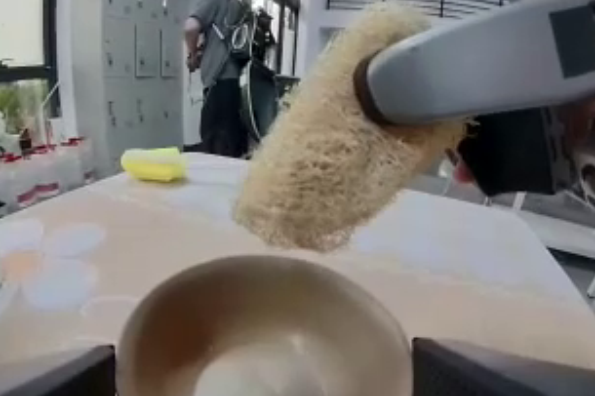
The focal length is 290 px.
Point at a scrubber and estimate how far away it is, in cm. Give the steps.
Pixel: (330, 158)
Opposite edges: (298, 82), (399, 191)
Apparent size = sqrt((399 - 298)^2 + (191 - 82)^2) = 149 px
Actual size ≈ 4.9 cm
Distance from the camera = focal length * actual size / apparent size = 290 * 4.9 / 149 = 9.5 cm
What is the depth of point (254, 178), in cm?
9.9
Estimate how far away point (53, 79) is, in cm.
212.9
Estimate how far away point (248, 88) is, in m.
1.429
